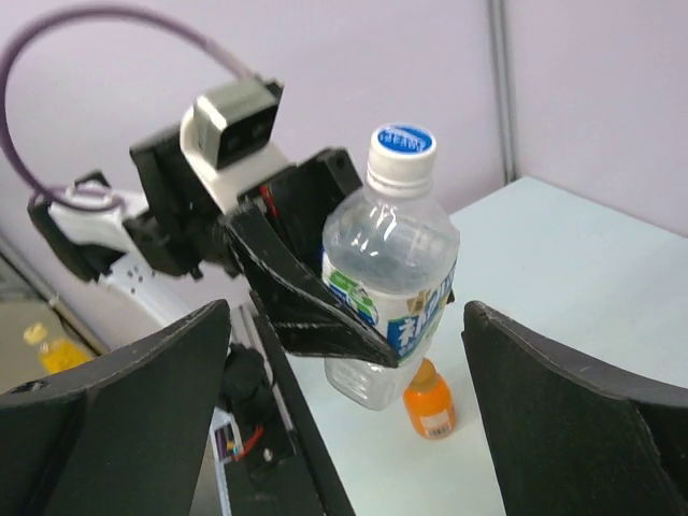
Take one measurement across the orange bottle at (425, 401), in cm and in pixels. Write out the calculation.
Real span ≈ 5.9 cm
Edges: (406, 409), (449, 392)
Span in pixels = √((449 - 406)² + (409 - 392)²) = 46 px
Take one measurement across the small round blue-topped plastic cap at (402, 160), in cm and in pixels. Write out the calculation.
Real span ≈ 2.8 cm
Edges: (369, 156), (433, 164)
Span in pixels = √((433 - 369)² + (164 - 156)²) = 64 px
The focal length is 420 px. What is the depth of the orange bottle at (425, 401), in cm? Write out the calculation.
Depth = focal length · real span / span in pixels = 420 · 5.9 / 46 = 53.9 cm
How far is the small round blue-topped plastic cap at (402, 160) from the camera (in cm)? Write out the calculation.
Depth = focal length · real span / span in pixels = 420 · 2.8 / 64 = 18.4 cm
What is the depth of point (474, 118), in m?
0.955
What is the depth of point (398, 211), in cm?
19.5
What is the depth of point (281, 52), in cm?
74.3
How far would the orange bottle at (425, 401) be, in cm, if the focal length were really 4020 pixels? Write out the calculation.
Depth = focal length · real span / span in pixels = 4020 · 5.9 / 46 = 515.6 cm
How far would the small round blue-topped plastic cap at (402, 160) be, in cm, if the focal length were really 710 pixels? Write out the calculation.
Depth = focal length · real span / span in pixels = 710 · 2.8 / 64 = 31.1 cm
